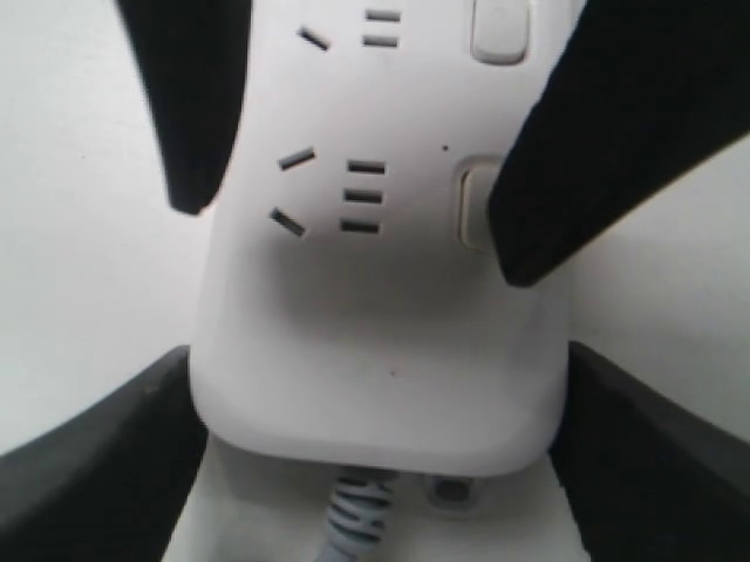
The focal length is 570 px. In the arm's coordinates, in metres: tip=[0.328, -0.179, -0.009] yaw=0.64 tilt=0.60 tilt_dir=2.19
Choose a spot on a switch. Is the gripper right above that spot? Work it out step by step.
Switch: pixel (500, 20)
Spot straight below the gripper: (380, 408)
Gap right in the image: about 0.026 m
Gap up in the image: about 0.083 m
Image right, in the arm's axes = (cos(yaw), sin(yaw)) = (cos(0.64), sin(0.64)) = (0.802, 0.597)
Image up, in the arm's axes = (-sin(yaw), cos(yaw)) = (-0.597, 0.802)
Move = gap right * image right + gap up * image up = 0.026 * (0.802, 0.597) + 0.083 * (-0.597, 0.802) = (-0.029, 0.082) m
New position = tip + move = (0.328, -0.179) + (-0.029, 0.082) = (0.299, -0.097) m
Distance to move = sqrt((-0.029)^2 + 0.082^2) = 0.087 m
Lined up (within 0.02 m)? 0.087 >= 0.02, so no
